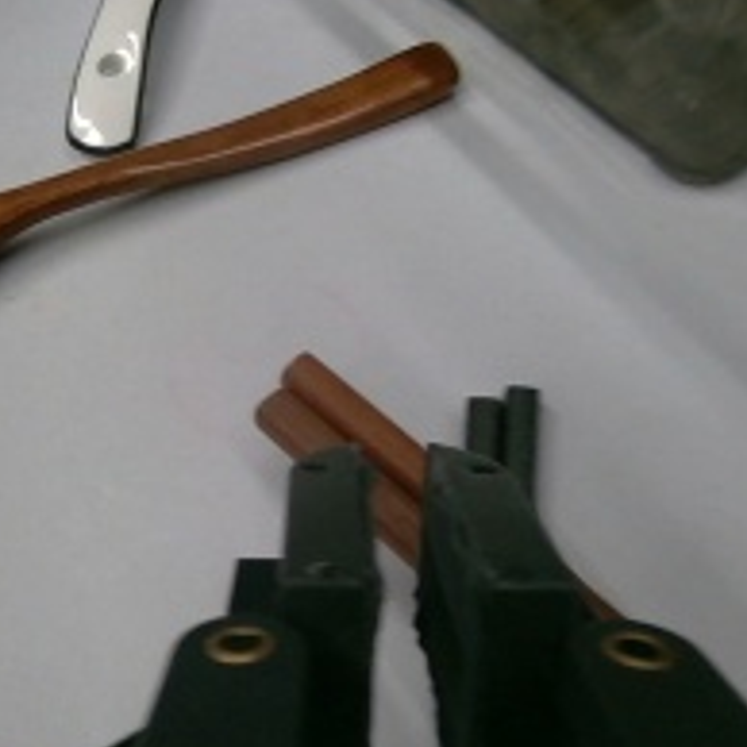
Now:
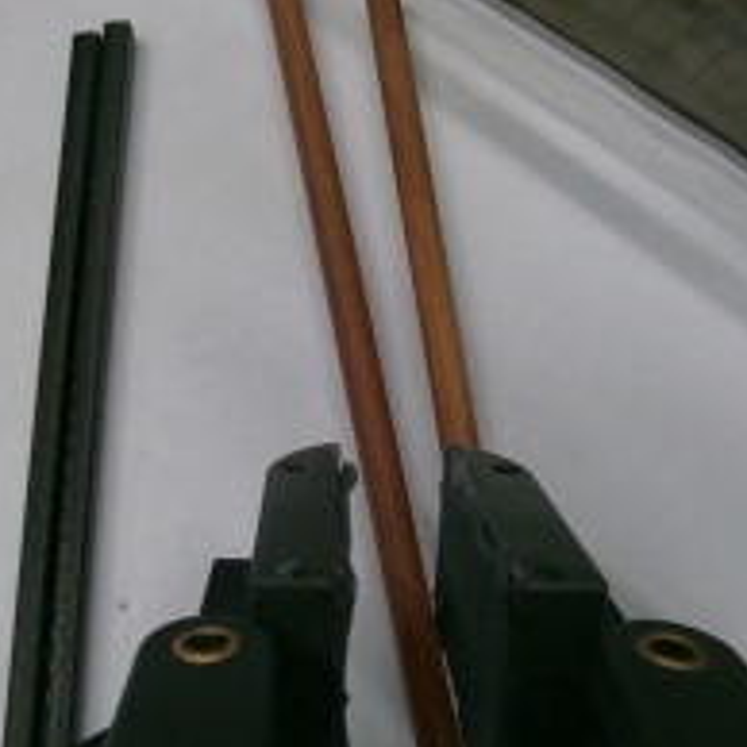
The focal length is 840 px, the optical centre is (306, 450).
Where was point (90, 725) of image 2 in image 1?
out of view
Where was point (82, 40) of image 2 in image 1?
[477, 406]
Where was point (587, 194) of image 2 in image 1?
out of view
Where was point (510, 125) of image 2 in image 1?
out of view
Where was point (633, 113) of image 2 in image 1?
out of view
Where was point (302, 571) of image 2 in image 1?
on the gripper
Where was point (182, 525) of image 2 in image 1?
out of view
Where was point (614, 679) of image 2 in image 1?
on the gripper
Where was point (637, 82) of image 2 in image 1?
out of view
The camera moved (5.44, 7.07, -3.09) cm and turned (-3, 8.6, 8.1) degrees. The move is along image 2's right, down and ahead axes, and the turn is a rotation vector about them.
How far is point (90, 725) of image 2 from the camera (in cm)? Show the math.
In image 1: out of view, so can't triangulate
Estimated depth: about 12.3 cm
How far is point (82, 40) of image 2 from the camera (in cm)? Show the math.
In image 1: (477, 406)
Lens distortion: small
With the camera's turn undone = (477, 406) rotated by (3, -8.6, -8.1) degrees = (339, 348)
Disparity in y = 348 - 40 = 308 px
Pixels from centre = 348 - 450 = -102 px
Depth = (focal length * move down - pixels from centre * move ahead) / disparity = (840 * 7.07 - (-102) * (-3.09)) / 308 = (5938.8 - 315.18) / 308 = 5623.62 / 308 = 18.3 cm
